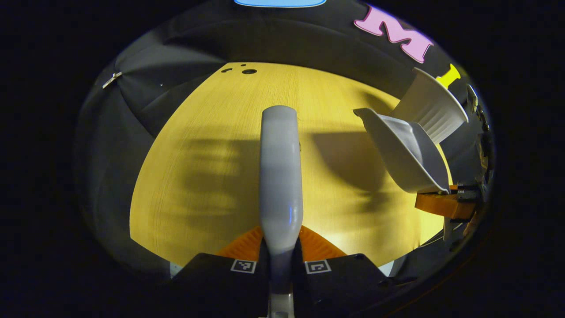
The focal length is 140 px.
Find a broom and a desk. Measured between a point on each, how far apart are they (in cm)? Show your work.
Broom: pixel (280, 176), depth ~ 11.2 cm
Desk: pixel (199, 176), depth ~ 20.7 cm
Offset across the image ~ 13.8 cm
Depth offset = 20.7 - 11.2 = 9.5 cm
Distance = sqrt(offset across the image**2 + depth offset**2) = sqrt(13.8**2 + 9.5**2) = 16.8 cm
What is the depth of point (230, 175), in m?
0.217
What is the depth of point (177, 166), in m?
0.209
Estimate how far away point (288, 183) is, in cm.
11.0
